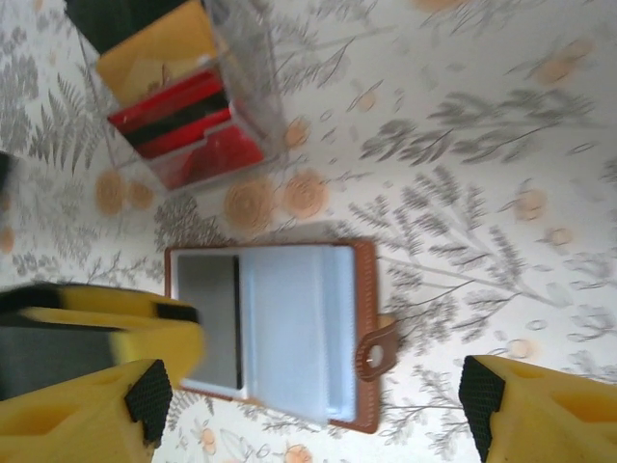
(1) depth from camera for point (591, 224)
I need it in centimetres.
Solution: 16.3 cm
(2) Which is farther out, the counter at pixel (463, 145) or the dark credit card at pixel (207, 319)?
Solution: the dark credit card
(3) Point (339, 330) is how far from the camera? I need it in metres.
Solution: 0.206 m
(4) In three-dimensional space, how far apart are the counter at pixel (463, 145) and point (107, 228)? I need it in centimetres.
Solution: 28.3 cm
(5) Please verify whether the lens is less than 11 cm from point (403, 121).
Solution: no
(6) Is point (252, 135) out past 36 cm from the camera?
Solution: no
